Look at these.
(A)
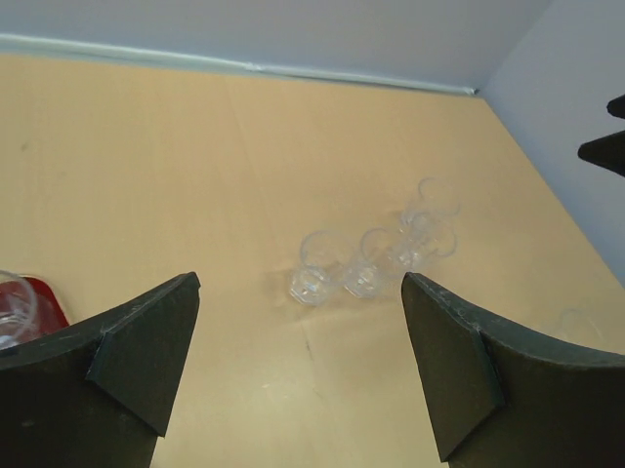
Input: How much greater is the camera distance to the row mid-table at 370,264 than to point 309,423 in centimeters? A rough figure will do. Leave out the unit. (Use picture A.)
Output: 13
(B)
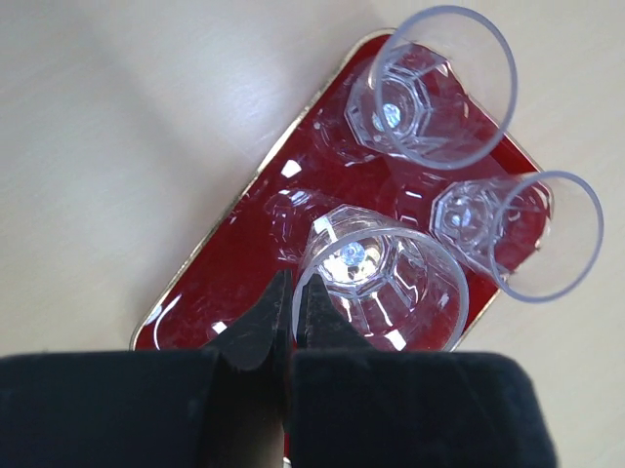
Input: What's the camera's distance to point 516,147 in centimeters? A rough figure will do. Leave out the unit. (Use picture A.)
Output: 79
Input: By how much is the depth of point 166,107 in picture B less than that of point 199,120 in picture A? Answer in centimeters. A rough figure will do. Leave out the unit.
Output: 32
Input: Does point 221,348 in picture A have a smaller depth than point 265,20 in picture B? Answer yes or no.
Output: no
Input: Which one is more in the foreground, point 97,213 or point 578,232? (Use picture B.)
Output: point 97,213
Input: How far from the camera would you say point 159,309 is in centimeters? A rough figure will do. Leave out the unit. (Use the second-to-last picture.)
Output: 11
